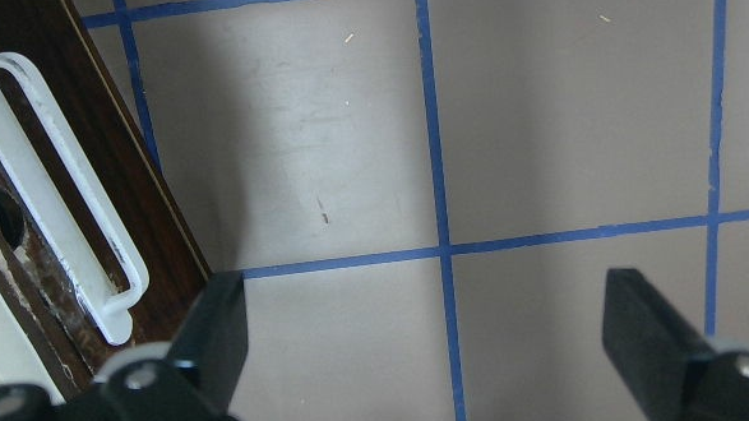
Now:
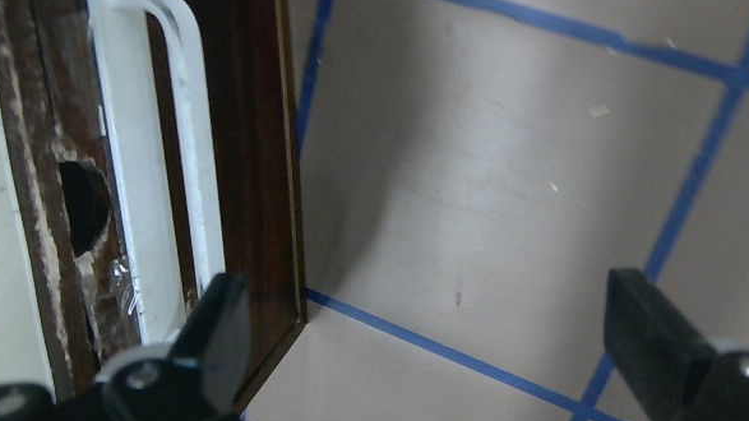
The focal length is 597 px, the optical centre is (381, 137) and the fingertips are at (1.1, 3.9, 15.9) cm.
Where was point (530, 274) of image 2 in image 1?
[363, 171]
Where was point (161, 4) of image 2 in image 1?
[3, 58]
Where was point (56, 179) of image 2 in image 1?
out of view
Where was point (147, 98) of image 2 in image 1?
[18, 133]
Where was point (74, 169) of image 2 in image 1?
out of view
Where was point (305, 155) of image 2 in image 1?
[165, 168]
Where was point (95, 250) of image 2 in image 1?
[24, 244]
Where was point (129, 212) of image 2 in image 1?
[39, 213]
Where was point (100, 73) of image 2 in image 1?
out of view
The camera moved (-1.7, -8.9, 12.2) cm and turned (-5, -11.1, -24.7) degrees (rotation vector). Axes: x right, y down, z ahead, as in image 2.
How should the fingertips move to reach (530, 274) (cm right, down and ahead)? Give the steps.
Match in image 1: (363, 171)
Lens distortion: small
With the camera's turn undone = (363, 171) rotated by (5, 11.1, 24.7) degrees = (474, 134)
Parallax in y = 134 - 274 = -140 px
Pixels from centre = 134 - 137 = -3 px
Depth = (focal length · move down - pixels from centre · move ahead) / parallax = (597 · (-8.9) - (-3) · 12.2) / (-140) = (-5313.3 - (-36.6)) / (-140) = -5276.7 / (-140) = 37.7 cm
Right of the camera = (x - centre x) · depth / focal length = (530 - 381) · 37.7 / 597 = 9.4 cm
Down from the camera = (y - centre y) · depth / focal length = (274 - 137) · 37.7 / 597 = 8.7 cm
Offset = (right, down, depth) - fingertips = (9.4, 8.7, 37.7) - (1.1, 3.9, 15.9) = (8.3, 4.8, 21.8) cm
Between the fingers? no
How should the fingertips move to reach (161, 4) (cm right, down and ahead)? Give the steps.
Match in image 1: (3, 58)
Lens distortion: small
With the camera's turn undone = (3, 58) rotated by (5, 11.1, 24.7) degrees = (210, -104)
Parallax in y = -104 - 4 = -108 px
Pixels from centre = -104 - 137 = -241 px
Depth = (focal length · move down - pixels from centre · move ahead) / parallax = (597 · (-8.9) - (-241) · 12.2) / (-108) = (-5313.3 - (-2940.2)) / (-108) = -2373.1 / (-108) = 22.0 cm
Right of the camera = (x - centre x) · depth / focal length = (161 - 381) · 22.0 / 597 = -8.1 cm
Down from the camera = (y - centre y) · depth / focal length = (4 - 137) · 22.0 / 597 = -4.9 cm
Offset = (right, down, depth) - fingertips = (-8.1, -4.9, 22.0) - (1.1, 3.9, 15.9) = (-9.2, -8.8, 6.1) cm
Between the fingers? no
